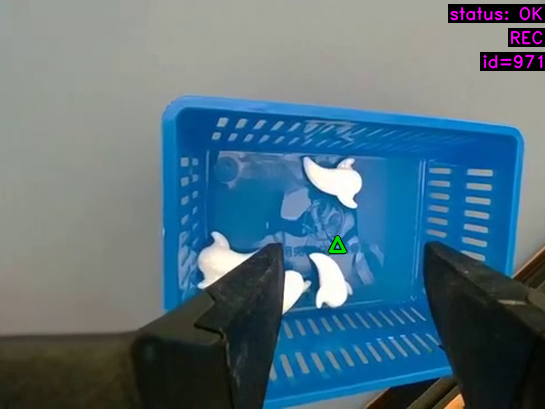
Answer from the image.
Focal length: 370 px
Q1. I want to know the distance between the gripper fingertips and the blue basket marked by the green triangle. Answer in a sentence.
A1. The Euclidean distance from the gripper fingertips to the blue basket marked by the green triangle is 9.4 cm.

